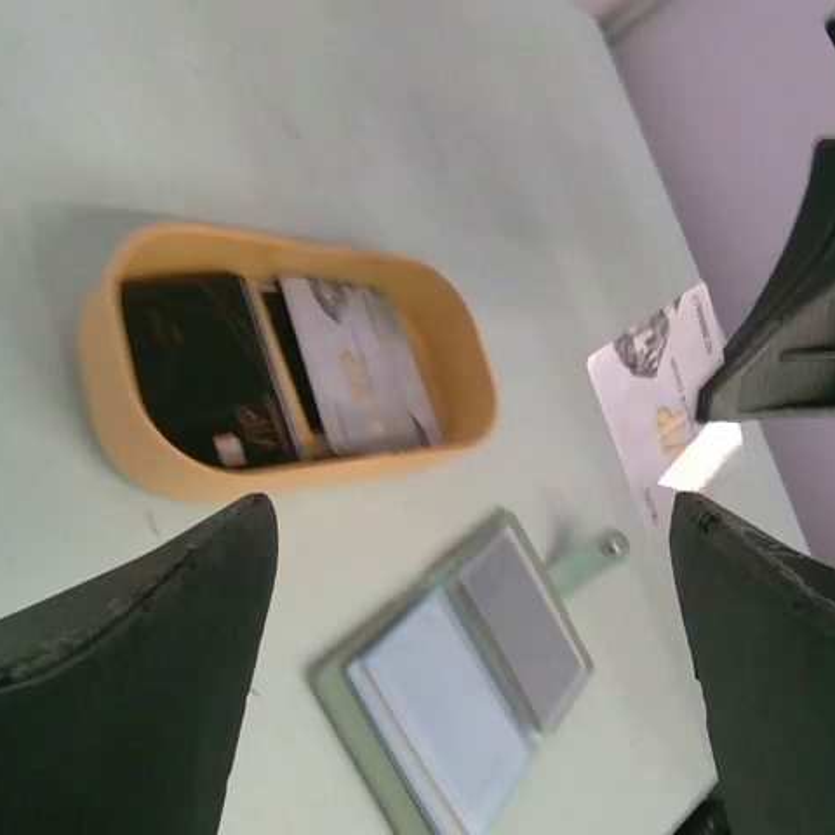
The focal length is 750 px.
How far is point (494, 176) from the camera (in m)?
0.548
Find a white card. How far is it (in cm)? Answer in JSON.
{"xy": [653, 409], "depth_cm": 26.0}
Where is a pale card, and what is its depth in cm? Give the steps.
Position in the image: (357, 366)
Opposite edges: (338, 282), (385, 451)
Span in pixels = √((385 − 338)² + (451 − 282)²) = 175 px
Actual span ≈ 8.7 cm
Distance = focal length × actual span ÷ span in pixels = 750 × 8.7 ÷ 175 = 37.3 cm
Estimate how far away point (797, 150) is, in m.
0.766
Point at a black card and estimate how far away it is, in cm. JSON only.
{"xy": [200, 357], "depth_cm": 29.5}
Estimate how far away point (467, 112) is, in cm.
55.2
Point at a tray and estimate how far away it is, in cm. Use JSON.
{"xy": [96, 374], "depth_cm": 25.9}
